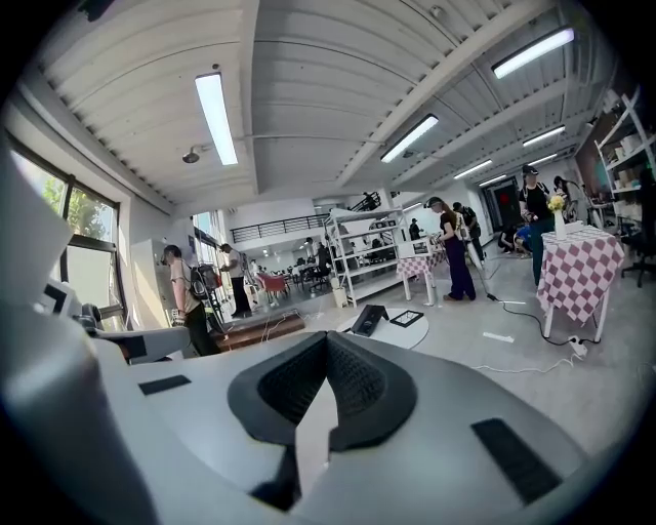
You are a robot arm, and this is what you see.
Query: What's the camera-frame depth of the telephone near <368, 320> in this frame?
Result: about 0.7 metres
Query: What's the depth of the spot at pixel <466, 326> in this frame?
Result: about 1.3 metres
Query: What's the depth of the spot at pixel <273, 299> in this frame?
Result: about 4.0 metres
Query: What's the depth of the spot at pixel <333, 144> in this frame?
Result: about 2.2 metres
